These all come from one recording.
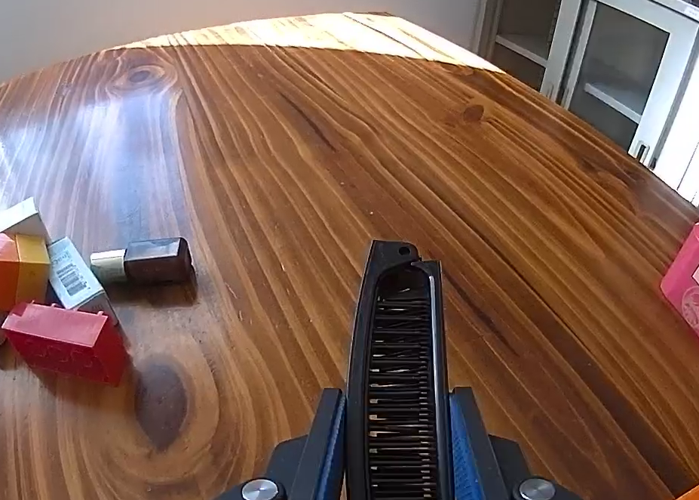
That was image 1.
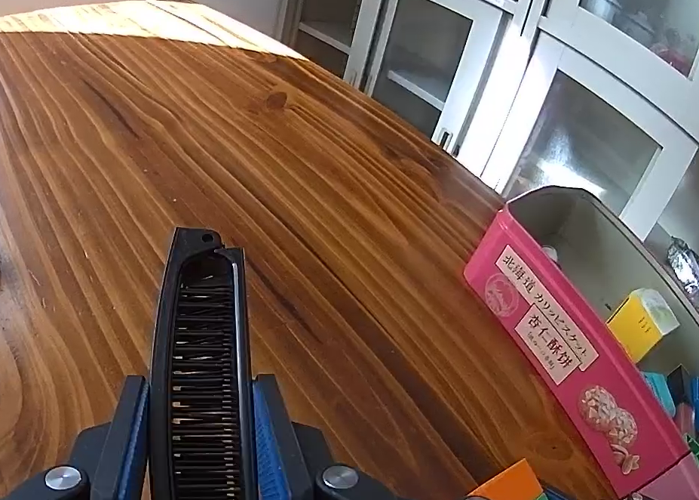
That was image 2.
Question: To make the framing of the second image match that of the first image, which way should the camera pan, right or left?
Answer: left

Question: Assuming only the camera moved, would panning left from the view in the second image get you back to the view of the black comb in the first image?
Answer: yes

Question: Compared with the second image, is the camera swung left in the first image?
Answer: yes

